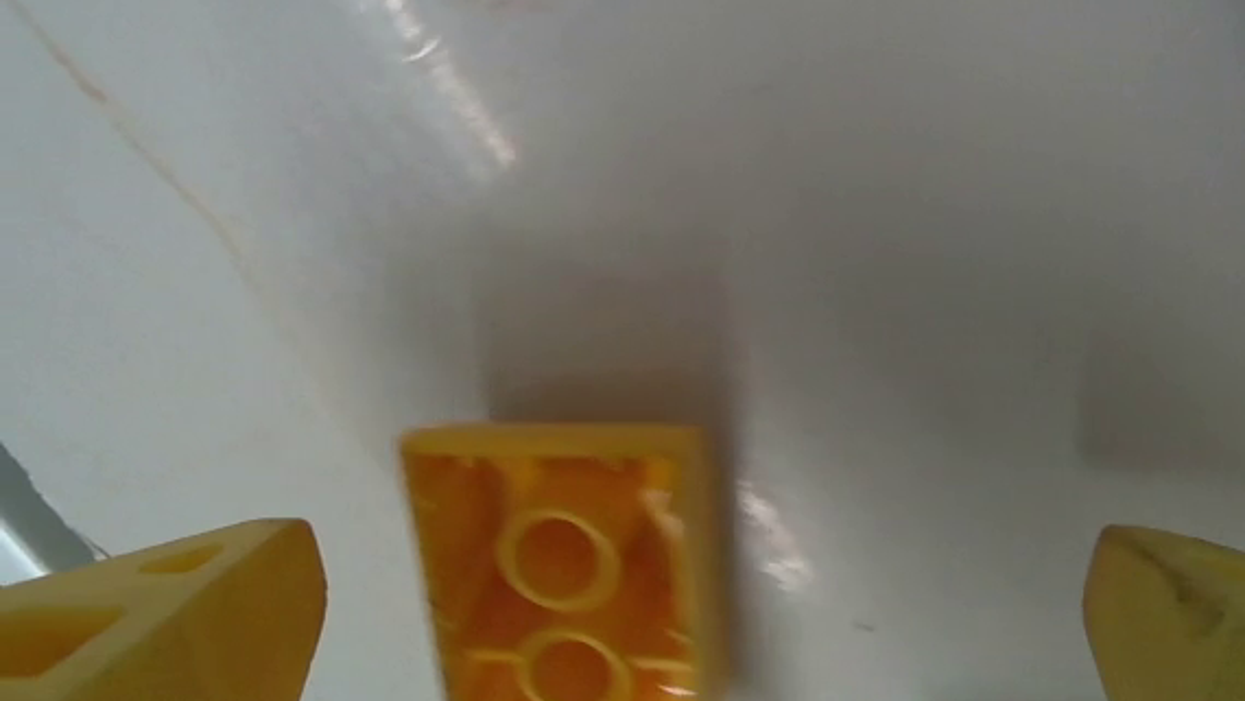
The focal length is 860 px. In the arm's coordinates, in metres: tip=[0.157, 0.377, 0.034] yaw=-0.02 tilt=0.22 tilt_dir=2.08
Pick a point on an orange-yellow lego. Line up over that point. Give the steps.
Orange-yellow lego: at (564, 536)
Spot straight below the gripper: (718, 499)
Gap right in the picture: about -0.019 m
Gap up in the picture: about -0.003 m
Picture right, in the arm's axes = (cos(yaw), sin(yaw)) = (cos(-0.02), sin(-0.02)) = (1.000, -0.020)
Picture up, in the arm's axes = (-sin(yaw), cos(yaw)) = (0.020, 1.000)
Move = gap right * picture right + gap up * picture up = -0.019 * (1.000, -0.020) + (-0.003) * (0.020, 1.000) = (-0.019, -0.003) m
New position = tip + move = (0.157, 0.377) + (-0.019, -0.003) = (0.138, 0.374) m
Distance to move = sqrt((-0.019)^2 + (-0.003)^2) = 0.019 m
Lined up already (within 0.02 m)? 0.019 < 0.02, so yes
